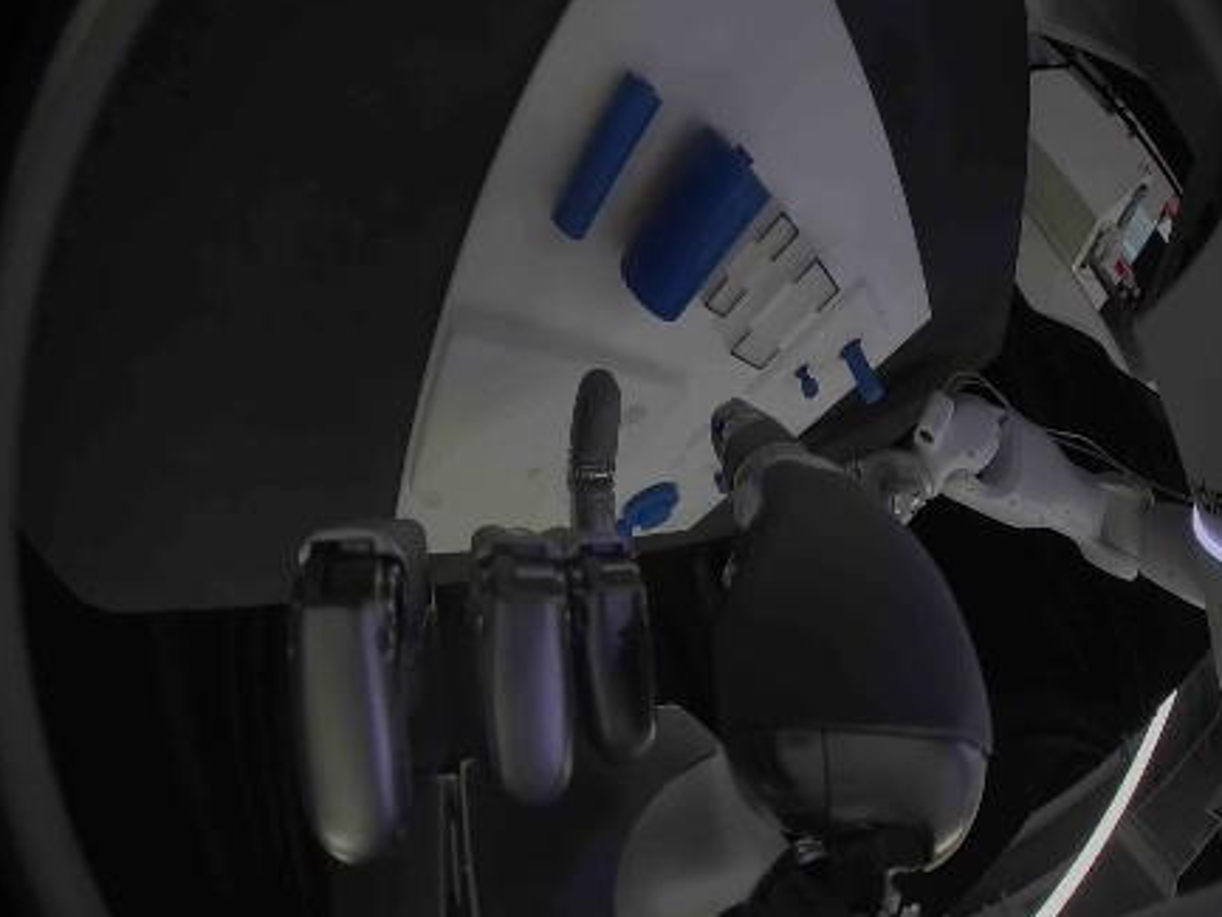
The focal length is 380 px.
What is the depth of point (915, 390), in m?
0.475
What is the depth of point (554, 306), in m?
0.165
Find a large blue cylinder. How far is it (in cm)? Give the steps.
Pixel: (718, 193)
Edge pixels: (642, 302), (744, 150)
Apparent size = sqrt((744 - 642)**2 + (302 - 150)**2) = 183 px
Real size ~ 6.2 cm
Distance from the camera = focal length * real size / apparent size = 380 * 6.2 / 183 = 12.9 cm
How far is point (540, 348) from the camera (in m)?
0.171
